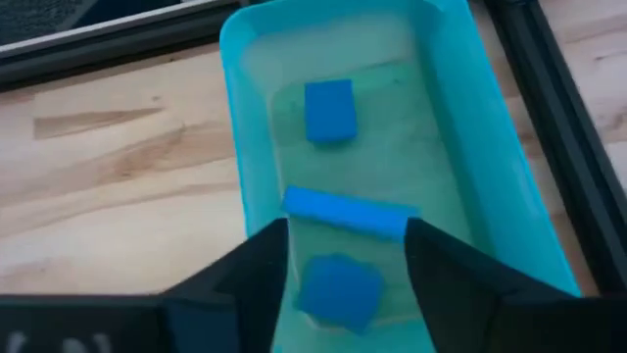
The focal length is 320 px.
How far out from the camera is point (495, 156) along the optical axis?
0.163 m

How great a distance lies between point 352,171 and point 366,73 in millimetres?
74

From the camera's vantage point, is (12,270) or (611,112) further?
(12,270)

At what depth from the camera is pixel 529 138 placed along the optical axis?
207 millimetres

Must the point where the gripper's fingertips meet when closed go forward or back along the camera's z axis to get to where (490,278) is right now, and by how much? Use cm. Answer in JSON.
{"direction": "back", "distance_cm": 4.5}

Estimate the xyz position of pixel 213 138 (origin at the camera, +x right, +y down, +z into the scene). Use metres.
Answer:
(-0.076, -0.030, 0.236)

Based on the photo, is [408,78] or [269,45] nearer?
[269,45]

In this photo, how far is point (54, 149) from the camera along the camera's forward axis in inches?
9.87

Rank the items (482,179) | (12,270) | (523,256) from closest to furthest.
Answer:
(523,256)
(482,179)
(12,270)

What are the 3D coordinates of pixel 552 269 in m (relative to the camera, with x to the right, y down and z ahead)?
(0.102, 0.039, 0.135)

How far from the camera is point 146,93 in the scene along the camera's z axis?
253mm

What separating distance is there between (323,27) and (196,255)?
17.1 centimetres

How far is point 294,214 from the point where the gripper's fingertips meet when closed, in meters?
0.093

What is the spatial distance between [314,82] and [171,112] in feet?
0.377

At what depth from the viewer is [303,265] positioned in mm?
203

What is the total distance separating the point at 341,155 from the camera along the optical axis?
0.718 feet

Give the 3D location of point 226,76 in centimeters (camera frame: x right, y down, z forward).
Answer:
(-4.8, -5.5, 17.0)

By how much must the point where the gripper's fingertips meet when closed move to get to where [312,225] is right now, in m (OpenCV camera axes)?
(-0.013, 0.012, 0.098)

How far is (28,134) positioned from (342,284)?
27.9 cm

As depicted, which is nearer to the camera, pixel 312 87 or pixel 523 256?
pixel 523 256

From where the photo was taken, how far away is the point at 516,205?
0.496 ft

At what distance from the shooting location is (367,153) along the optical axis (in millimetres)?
217

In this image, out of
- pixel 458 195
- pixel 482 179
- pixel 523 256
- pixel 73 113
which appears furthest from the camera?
pixel 73 113

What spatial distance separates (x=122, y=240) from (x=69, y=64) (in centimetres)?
15.5

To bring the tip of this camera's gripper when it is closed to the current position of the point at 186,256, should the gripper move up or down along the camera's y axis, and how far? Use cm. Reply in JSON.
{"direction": "down", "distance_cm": 3.5}

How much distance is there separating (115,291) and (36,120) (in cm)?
16.3

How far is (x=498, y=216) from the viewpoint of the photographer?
16.8 cm
